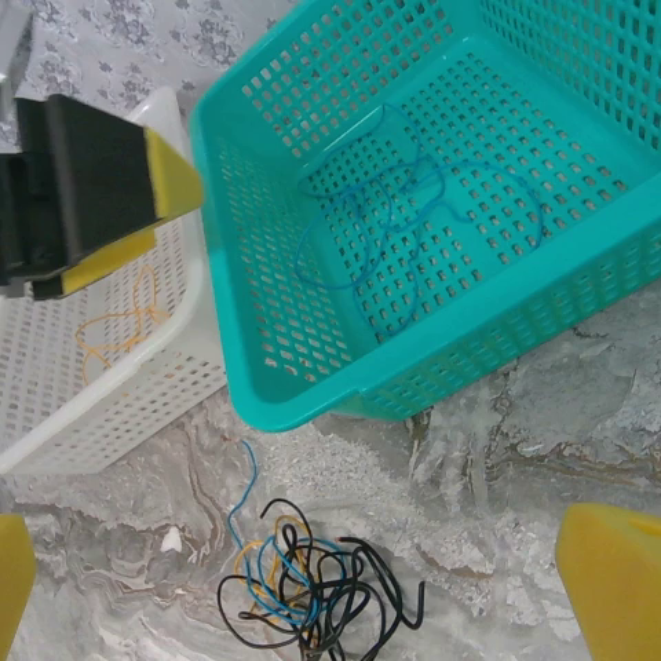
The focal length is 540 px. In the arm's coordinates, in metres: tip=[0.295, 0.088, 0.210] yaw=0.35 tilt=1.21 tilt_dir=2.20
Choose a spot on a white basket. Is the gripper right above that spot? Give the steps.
White basket: at (163, 382)
Spot straight below the gripper: (578, 655)
Gap right in the picture ≈ -0.192 m
Gap up in the picture ≈ 0.170 m
Picture right, in the arm's axes = (cos(yaw), sin(yaw)) = (cos(0.35), sin(0.35)) = (0.939, 0.343)
Picture up, in the arm's axes = (-sin(yaw), cos(yaw)) = (-0.343, 0.939)
Move = gap right × picture right + gap up × picture up = -0.192 × (0.939, 0.343) + 0.170 × (-0.343, 0.939) = (-0.239, 0.094) m
Goal = tip + move = (0.295, 0.088) + (-0.239, 0.094) = (0.056, 0.182) m
Distance to move = √((-0.239)² + 0.094²) = 0.257 m
Lined up (within 0.02 m)? 0.257 ≥ 0.02, so no
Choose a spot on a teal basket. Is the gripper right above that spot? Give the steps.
Teal basket: at (594, 99)
Spot straight below the gripper: (578, 655)
Gap right in the picture ≈ 0.110 m
Gap up in the picture ≈ 0.274 m
Picture right, in the arm's axes = (cos(yaw), sin(yaw)) = (cos(0.35), sin(0.35)) = (0.939, 0.343)
Picture up, in the arm's axes = (-sin(yaw), cos(yaw)) = (-0.343, 0.939)
Move = gap right × picture right + gap up × picture up = 0.110 × (0.939, 0.343) + 0.274 × (-0.343, 0.939) = (0.009, 0.295) m
Goal = tip + move = (0.295, 0.088) + (0.009, 0.295) = (0.304, 0.383) m
Distance to move = √(0.009² + 0.295²) = 0.295 m
Lined up (within 0.02 m)? 0.295 ≥ 0.02, so no
